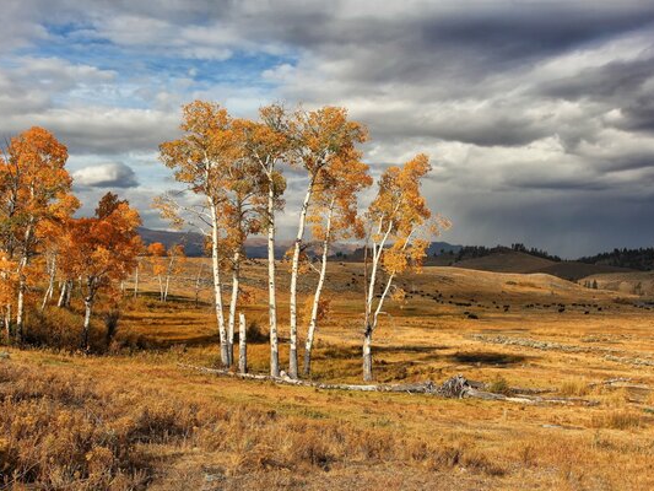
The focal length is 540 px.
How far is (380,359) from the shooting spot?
4941 centimetres

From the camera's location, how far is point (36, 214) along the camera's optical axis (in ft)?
124

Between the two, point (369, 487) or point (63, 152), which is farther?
point (63, 152)

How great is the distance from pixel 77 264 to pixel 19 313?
591 cm

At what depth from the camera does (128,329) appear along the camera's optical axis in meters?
55.7

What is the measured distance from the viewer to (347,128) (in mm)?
33330

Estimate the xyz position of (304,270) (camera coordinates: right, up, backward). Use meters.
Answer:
(-1.47, -1.66, -35.83)

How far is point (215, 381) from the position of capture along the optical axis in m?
30.9

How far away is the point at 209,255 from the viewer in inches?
1512

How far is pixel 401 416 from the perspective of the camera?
23.3m

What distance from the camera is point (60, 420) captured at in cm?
1161

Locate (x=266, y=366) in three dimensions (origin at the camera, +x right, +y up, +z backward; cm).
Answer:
(-494, -992, -4438)

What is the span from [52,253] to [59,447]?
48485mm

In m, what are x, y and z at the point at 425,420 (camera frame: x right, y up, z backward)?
(4.10, -7.31, -22.68)

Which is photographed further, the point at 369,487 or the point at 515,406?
the point at 515,406

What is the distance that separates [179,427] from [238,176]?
2284cm

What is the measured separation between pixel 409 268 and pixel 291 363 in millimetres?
10683

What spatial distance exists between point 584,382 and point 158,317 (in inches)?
2153

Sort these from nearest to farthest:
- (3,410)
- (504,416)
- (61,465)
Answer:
(61,465)
(3,410)
(504,416)

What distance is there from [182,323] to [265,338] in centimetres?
1503

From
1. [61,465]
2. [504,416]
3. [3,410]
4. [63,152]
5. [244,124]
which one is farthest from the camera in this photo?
[63,152]

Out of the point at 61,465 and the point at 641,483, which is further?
the point at 641,483

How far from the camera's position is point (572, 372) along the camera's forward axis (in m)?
42.9
